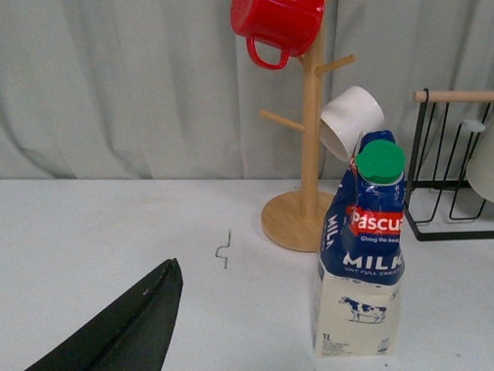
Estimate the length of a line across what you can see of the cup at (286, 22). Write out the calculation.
Real size ≈ 8.8 cm
Opposite edges: (231, 5), (317, 33)
Apparent size = √((317 - 231)² + (33 - 5)²) = 90 px
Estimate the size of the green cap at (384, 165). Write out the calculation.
Real size ≈ 3.0 cm
Opposite edges: (365, 148), (398, 177)
Apparent size = √((398 - 365)² + (177 - 148)²) = 44 px
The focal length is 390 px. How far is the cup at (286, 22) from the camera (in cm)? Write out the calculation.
Distance = focal length · real size / apparent size = 390 · 8.8 / 90 = 38.1 cm
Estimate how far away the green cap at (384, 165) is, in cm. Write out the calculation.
Distance = focal length · real size / apparent size = 390 · 3.0 / 44 = 26.6 cm
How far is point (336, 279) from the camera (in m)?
0.304
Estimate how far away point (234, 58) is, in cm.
49.9
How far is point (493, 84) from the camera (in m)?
0.554
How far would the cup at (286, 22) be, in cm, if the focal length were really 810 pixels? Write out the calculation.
Distance = focal length · real size / apparent size = 810 · 8.8 / 90 = 79.2 cm
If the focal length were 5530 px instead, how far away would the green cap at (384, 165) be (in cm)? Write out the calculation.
Distance = focal length · real size / apparent size = 5530 · 3.0 / 44 = 377.0 cm
